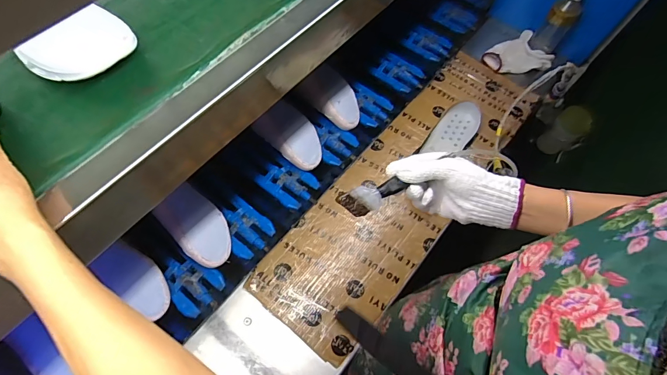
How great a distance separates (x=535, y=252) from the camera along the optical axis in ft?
1.049

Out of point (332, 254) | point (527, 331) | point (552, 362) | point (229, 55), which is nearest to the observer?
point (552, 362)

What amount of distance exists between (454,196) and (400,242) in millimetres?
283

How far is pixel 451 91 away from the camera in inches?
34.96

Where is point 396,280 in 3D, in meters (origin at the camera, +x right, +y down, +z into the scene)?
(0.117, 0.171, 0.695)

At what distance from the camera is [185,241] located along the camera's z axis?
680 millimetres

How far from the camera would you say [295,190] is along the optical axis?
79.6cm

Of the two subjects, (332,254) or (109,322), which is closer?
(109,322)

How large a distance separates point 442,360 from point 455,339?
31mm

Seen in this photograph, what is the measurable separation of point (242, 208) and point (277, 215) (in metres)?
0.180

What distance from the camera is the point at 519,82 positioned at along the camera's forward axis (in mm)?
907

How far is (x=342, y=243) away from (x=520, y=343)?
0.480 m

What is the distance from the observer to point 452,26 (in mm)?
1018

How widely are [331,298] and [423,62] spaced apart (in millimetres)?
654

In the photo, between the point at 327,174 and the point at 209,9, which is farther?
the point at 327,174

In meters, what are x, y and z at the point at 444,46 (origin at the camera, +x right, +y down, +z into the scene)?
(0.290, -0.370, 0.990)

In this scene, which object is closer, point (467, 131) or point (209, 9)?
point (209, 9)

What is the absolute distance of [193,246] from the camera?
27.06 inches

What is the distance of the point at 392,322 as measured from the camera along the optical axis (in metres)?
0.553

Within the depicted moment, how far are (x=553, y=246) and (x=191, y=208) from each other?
1.931 ft

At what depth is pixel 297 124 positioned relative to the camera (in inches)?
32.58

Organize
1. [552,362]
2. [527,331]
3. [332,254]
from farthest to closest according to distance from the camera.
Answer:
[332,254] → [527,331] → [552,362]

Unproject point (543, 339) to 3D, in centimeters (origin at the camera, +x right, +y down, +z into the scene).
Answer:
(13.1, 9.5, 23.6)
